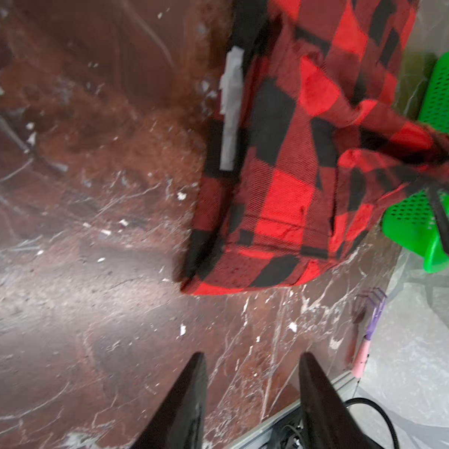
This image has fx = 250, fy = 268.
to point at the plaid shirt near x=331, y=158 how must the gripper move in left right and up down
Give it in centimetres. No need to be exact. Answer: 7 cm right, then 4 cm up.
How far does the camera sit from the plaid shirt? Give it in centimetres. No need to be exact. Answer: 21 cm.
